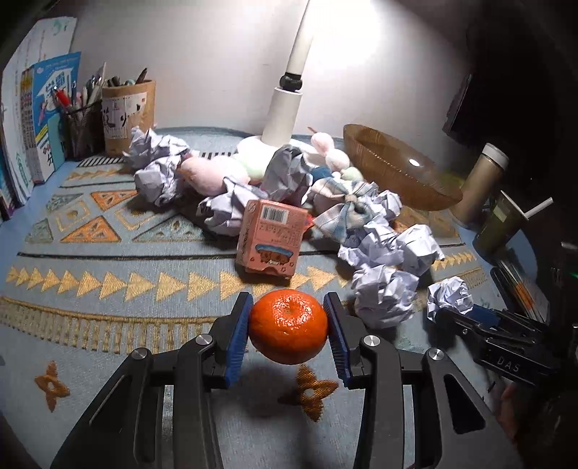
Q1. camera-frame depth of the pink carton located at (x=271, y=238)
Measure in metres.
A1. 0.174 m

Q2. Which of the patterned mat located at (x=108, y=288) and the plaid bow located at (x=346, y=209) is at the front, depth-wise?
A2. The patterned mat

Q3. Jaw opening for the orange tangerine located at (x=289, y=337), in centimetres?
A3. 3.7 cm

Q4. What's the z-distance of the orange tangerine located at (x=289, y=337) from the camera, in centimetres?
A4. 8.8 cm

